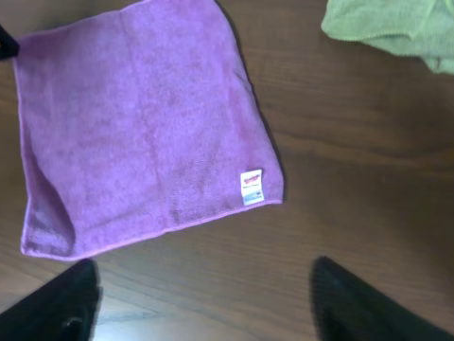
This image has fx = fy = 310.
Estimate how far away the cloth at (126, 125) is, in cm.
35.2
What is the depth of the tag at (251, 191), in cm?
32.0
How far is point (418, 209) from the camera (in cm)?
29.2
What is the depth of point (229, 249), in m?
0.30
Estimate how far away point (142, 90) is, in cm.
36.3
